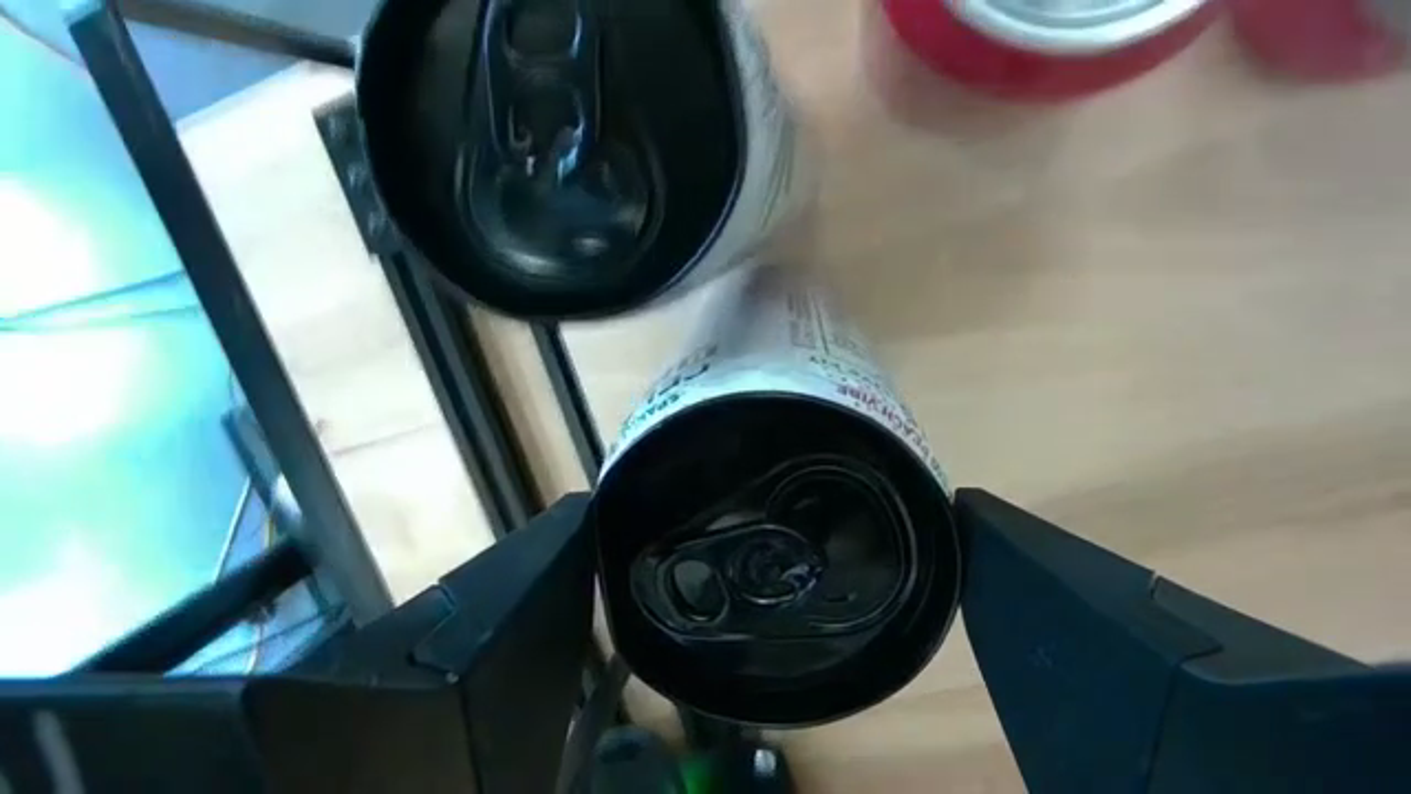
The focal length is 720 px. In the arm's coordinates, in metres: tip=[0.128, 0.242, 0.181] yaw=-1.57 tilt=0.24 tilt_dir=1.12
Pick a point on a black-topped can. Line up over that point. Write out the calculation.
Black-topped can: at (781, 543)
Where the gripper would land: (776, 528)
Offset right in the picture ≈ 0.001 m
Offset up in the picture ≈ 0.001 m
Picture right, in the arm's axes = (cos(yaw), sin(yaw)) = (cos(-1.57), sin(-1.57)) = (0.001, -1.000)
Picture up, in the arm's axes = (-sin(yaw), cos(yaw)) = (1.000, 0.001)
Move = offset right · picture right + offset up · picture up = 0.001 · (0.001, -1.000) + 0.001 · (1.000, 0.001) = (0.001, -0.001) m
Goal = tip + move = (0.128, 0.242) + (0.001, -0.001) = (0.129, 0.241) m
Length of the move = √(0.001² + (-0.001)²) = 0.001 m
Lined up before the move (within 0.02 m)? 0.001 < 0.02, so yes
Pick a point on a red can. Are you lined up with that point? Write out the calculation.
Red can: at (1041, 51)
Where the gripper would land: (776, 528)
Offset right in the picture ≈ 0.036 m
Offset up in the picture ≈ 0.071 m
Picture right, in the arm's axes = (cos(yaw), sin(yaw)) = (cos(-1.57), sin(-1.57)) = (0.001, -1.000)
Picture up, in the arm's axes = (-sin(yaw), cos(yaw)) = (1.000, 0.001)
Move = offset right · picture right + offset up · picture up = 0.036 · (0.001, -1.000) + 0.071 · (1.000, 0.001) = (0.071, -0.036) m
Goal = tip + move = (0.128, 0.242) + (0.071, -0.036) = (0.199, 0.206) m
Length of the move = √(0.071² + (-0.036)²) = 0.080 m
Lined up (within 0.02 m)? 0.080 ≥ 0.02, so no
